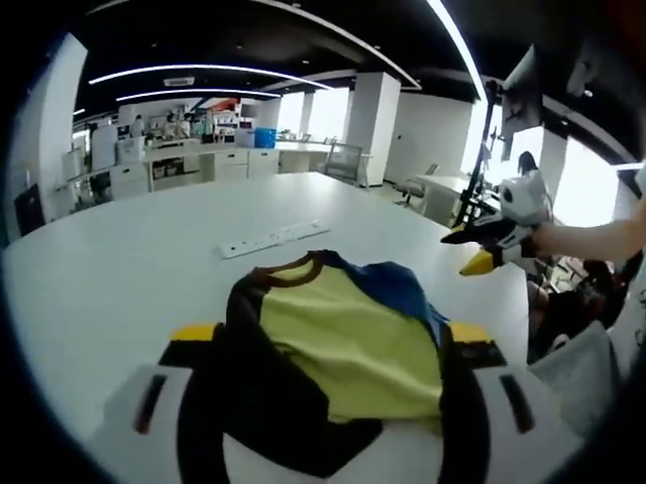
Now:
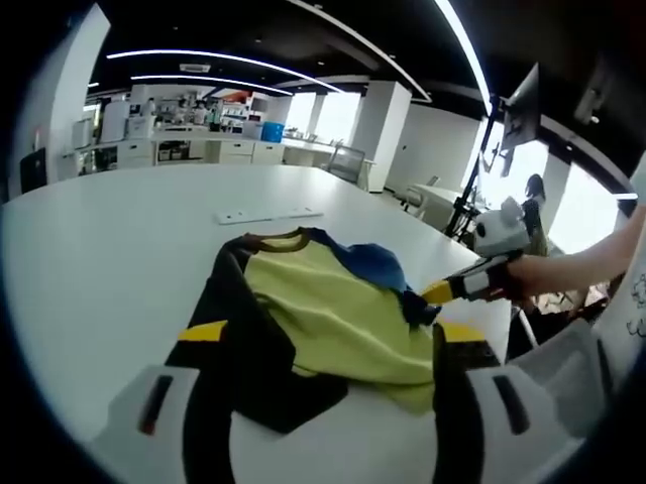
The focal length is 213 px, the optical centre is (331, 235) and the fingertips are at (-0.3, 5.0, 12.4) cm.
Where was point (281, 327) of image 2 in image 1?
[309, 376]
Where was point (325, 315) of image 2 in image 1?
[353, 359]
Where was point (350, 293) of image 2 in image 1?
[375, 326]
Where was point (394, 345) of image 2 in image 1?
[424, 378]
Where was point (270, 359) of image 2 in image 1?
[303, 412]
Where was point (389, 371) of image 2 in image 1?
[423, 408]
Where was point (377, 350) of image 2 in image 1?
[410, 390]
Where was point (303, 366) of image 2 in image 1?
[339, 414]
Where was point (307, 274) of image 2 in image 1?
[326, 310]
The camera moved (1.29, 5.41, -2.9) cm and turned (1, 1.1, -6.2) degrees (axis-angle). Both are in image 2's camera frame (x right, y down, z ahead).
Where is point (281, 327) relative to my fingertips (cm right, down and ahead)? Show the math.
Match in image 1: (309, 376)
Lens distortion: too large to triangulate
Estimated depth ≈ 23.0 cm
Right of the camera ≈ -5.9 cm
Down from the camera ≈ 10.9 cm
From the fingertips = (right, down, depth) - fingertips = (-5.9, 10.9, 23.0) - (-0.3, 5.0, 12.4) = (-5.6, 5.9, 10.6) cm
Between the fingers? no
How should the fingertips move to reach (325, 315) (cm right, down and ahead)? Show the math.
Match in image 1: (353, 359)
Lens distortion: too large to triangulate
Estimated depth ≈ 23.2 cm
Right of the camera ≈ -0.7 cm
Down from the camera ≈ 9.2 cm
From the fingertips = (right, down, depth) - fingertips = (-0.7, 9.2, 23.2) - (-0.3, 5.0, 12.4) = (-0.4, 4.2, 10.8) cm
Between the fingers? no
